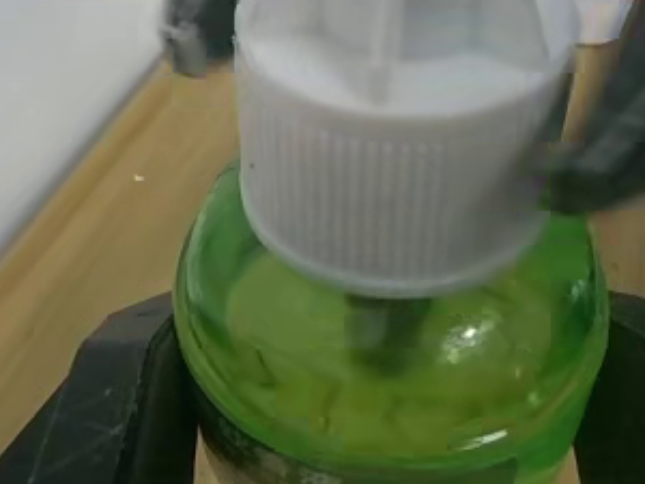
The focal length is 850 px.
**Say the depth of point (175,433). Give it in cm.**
7.6 cm

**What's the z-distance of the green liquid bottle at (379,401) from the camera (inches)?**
2.7 in

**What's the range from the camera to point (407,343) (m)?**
0.067 m

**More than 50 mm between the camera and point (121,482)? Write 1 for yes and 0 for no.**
1

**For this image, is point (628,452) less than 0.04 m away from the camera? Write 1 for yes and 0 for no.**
0

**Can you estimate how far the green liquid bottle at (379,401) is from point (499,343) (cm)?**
1.1 cm

